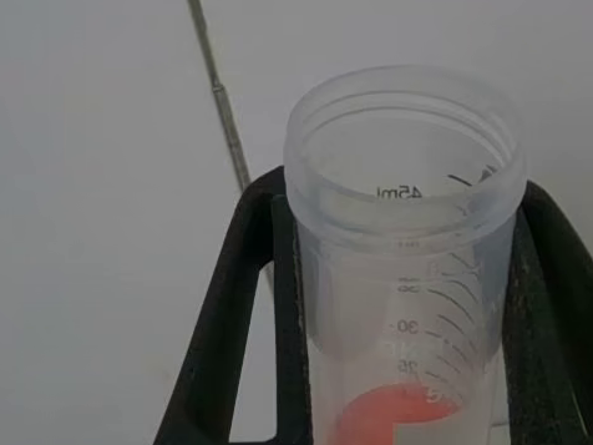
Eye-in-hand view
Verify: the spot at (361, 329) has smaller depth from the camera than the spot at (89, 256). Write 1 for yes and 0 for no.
1

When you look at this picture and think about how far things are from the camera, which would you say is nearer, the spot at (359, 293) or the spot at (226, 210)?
the spot at (359, 293)

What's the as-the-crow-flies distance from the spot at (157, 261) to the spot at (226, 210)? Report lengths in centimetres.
approx. 3.7 centimetres

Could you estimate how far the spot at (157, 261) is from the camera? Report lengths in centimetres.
approx. 33.0 centimetres

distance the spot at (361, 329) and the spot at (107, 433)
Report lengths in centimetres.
approx. 29.6 centimetres

